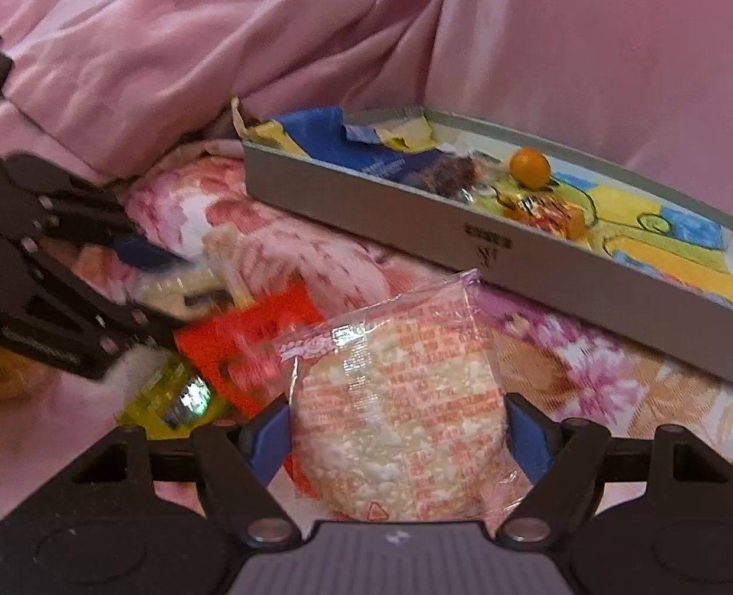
Let me know the depth of the spot at (663,261). [centimetres] Roughly is fine.
=> 26 cm.
Say the depth of the spot at (162,517). [centimetres] Roughly is fine.
=> 6 cm.
depth from camera for the spot at (390,402)
[centimetres] Roughly is fine.
=> 12 cm.
What's the camera's distance to the grey tray located at (603,295), in centimetres? Roughly is fine.
=> 17 cm.
i need the depth for the round rice cake located at (396,419)
[centimetres] Roughly is fine.
=> 12 cm.
Which is the more faraway one, the spot at (655,482) or the spot at (294,437)?
=> The spot at (294,437).
Looking at this photo, what's the depth of the spot at (384,15), in centimetres? Roughly is fine.
=> 37 cm.
